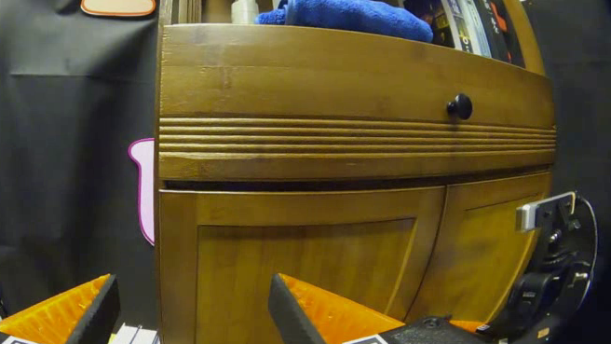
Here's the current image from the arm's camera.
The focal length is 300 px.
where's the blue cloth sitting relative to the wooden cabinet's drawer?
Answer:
above the drawer, in an open space
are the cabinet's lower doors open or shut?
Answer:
shut
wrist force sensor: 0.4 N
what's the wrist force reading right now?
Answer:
0.4 N
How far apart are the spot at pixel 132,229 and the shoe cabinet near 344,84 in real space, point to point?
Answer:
51.2 cm
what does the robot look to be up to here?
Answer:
It seems to be working at a wooden cabinet, maybe about to open or close part of it.
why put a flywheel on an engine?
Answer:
It stores rotational energy to smooth out the uneven power pulses.
